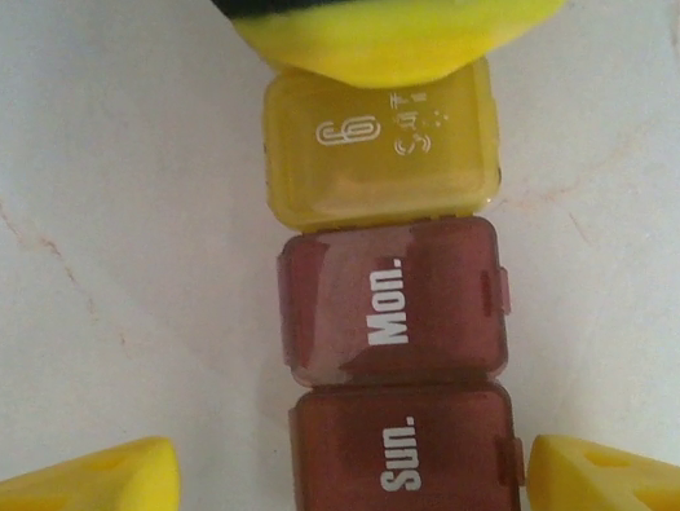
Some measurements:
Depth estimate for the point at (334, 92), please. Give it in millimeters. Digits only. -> 90
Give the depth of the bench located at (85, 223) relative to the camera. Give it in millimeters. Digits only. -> 127
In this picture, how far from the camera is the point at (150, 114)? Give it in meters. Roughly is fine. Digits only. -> 0.12
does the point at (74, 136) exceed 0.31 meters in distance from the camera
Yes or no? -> No.
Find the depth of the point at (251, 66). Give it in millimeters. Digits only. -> 120
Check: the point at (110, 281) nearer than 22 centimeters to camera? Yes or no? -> Yes.
